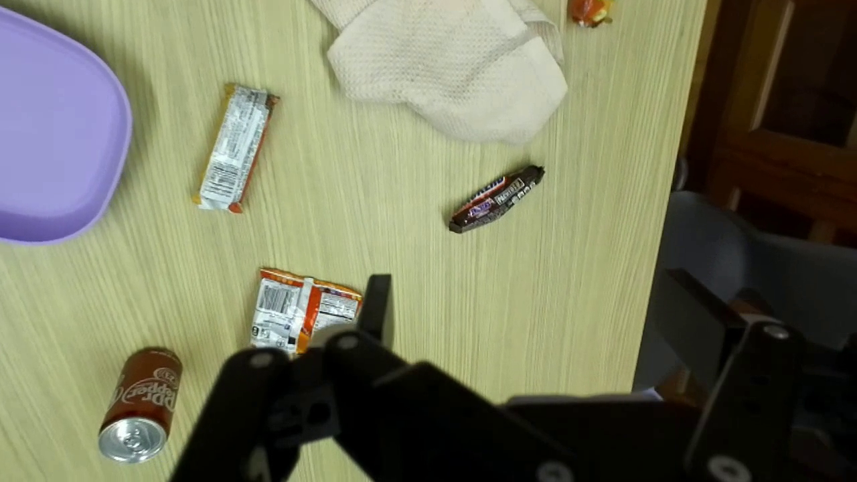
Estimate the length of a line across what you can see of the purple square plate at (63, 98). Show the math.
True span ≈ 16.9 cm
Edges: (65, 37), (65, 239)
Span in pixels = 239 - 37 = 202 px
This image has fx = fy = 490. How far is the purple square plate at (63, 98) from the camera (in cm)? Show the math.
Distance from the camera = focal length · true span / span in pixels = 490 · 16.9 / 202 = 41.0 cm
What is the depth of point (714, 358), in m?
0.124
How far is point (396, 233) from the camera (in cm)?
55.8
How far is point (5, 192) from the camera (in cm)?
42.3
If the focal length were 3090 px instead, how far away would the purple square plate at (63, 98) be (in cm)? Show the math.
Distance from the camera = focal length · true span / span in pixels = 3090 · 16.9 / 202 = 258.5 cm
